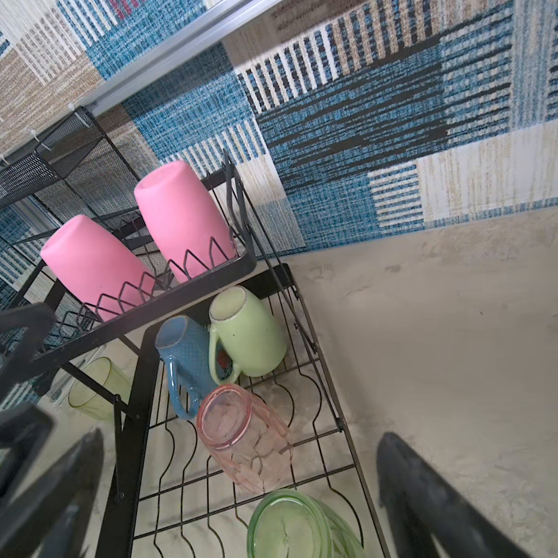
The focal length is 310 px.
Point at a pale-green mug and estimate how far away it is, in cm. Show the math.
Position in the image: (246, 330)
Opposite edges: (209, 340), (278, 323)
Apparent size = sqrt((278 - 209)**2 + (340 - 323)**2) = 71 px
Physical size ~ 9.6 cm
Distance from the camera = focal length * physical size / apparent size = 310 * 9.6 / 71 = 41.9 cm
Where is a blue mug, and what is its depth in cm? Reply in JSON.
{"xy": [181, 340], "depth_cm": 41.0}
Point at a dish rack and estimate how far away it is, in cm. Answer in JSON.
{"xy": [178, 510], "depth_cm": 38.4}
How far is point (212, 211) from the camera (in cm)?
32.0
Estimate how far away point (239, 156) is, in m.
0.558
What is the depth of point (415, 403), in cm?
35.2
